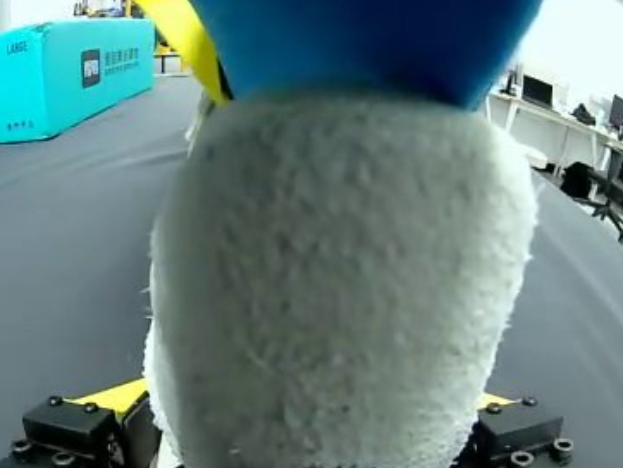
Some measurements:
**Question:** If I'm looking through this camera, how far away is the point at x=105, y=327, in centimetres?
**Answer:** 14.2

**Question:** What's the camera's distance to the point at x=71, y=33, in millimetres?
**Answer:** 354

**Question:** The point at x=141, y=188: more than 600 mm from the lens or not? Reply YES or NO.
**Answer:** NO

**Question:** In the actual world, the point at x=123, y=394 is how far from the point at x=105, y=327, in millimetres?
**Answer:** 74

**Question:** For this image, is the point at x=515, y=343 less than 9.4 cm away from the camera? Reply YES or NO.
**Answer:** NO

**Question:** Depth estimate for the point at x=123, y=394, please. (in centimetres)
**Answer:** 8.2

